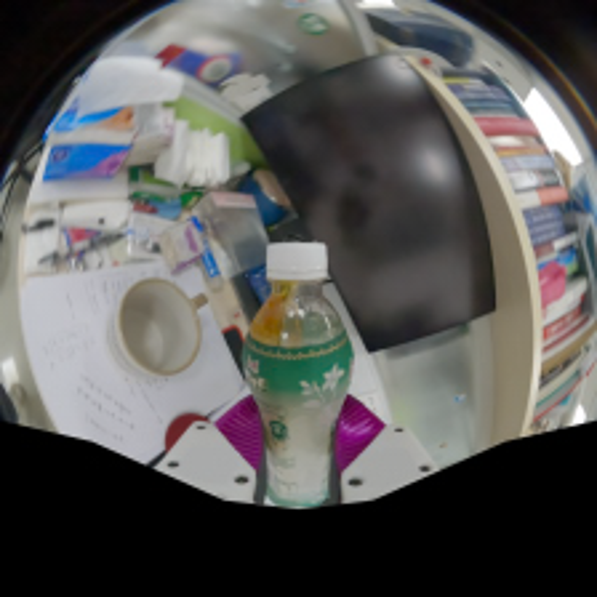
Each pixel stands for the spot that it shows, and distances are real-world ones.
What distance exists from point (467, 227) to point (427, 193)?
98mm

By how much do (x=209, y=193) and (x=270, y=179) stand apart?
0.599 ft

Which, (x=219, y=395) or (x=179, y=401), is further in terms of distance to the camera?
(x=219, y=395)

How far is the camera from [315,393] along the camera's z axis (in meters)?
0.094

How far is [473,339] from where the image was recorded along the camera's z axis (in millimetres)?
464

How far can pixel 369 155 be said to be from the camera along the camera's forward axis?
30.8 cm

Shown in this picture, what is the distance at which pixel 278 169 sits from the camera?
1.171ft

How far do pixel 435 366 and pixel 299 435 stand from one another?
1.834 feet

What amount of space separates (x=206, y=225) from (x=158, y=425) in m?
0.320

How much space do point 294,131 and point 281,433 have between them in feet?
1.317

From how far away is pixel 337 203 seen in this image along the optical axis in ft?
1.201

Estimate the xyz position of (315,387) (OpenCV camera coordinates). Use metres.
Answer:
(0.007, 0.038, 0.093)

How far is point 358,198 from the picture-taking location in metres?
0.352

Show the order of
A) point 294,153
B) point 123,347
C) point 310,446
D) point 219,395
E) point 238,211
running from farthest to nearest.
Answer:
point 238,211, point 294,153, point 219,395, point 123,347, point 310,446

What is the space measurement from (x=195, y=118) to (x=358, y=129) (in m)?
0.265

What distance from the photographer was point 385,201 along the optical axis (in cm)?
34.1

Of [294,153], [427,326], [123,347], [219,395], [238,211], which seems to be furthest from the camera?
[427,326]

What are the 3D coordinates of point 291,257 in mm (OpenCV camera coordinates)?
(-3, -17, 98)

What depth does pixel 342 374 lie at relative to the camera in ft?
0.323

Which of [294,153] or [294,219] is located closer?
[294,153]

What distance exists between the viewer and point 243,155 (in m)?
0.433

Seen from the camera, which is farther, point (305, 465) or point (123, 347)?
point (123, 347)

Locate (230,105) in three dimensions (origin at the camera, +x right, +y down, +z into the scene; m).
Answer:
(-0.115, -0.322, 0.274)
